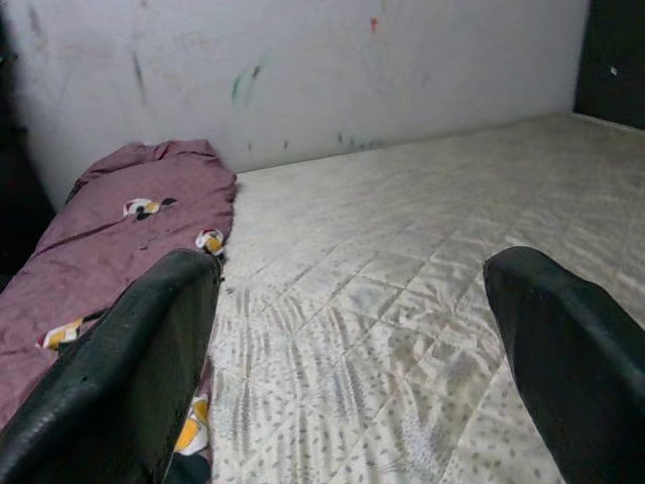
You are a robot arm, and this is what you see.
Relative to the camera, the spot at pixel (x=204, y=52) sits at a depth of 117.1 cm.
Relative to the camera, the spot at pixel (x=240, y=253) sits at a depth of 85.8 cm.
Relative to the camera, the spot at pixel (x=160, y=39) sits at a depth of 114.1 cm.
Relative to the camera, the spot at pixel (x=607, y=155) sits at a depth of 104.7 cm.
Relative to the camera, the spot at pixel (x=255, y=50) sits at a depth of 119.0 cm.
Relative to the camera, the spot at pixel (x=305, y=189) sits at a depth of 111.0 cm.
